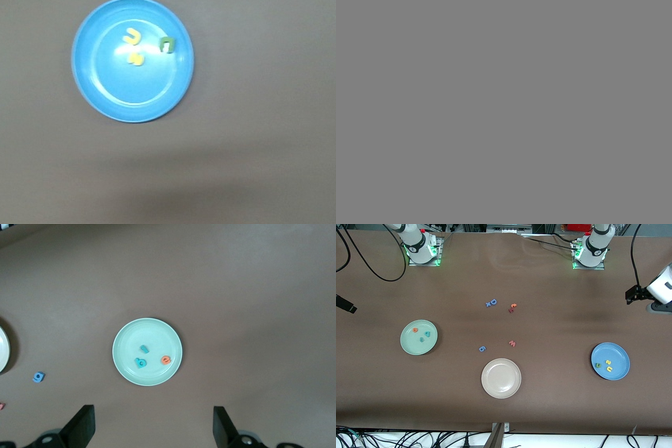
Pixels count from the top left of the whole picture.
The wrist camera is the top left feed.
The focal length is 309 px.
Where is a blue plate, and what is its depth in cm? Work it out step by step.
Position in the image: (114, 94)
Opposite edges: (71, 59), (193, 59)
Span in pixels = 193 - 71 = 122 px
Physical span ≈ 19.8 cm
Depth = focal length × physical span / span in pixels = 309 × 19.8 / 122 = 50.1 cm
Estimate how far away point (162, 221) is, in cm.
57.8
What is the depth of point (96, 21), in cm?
49.6
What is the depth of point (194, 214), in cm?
56.9
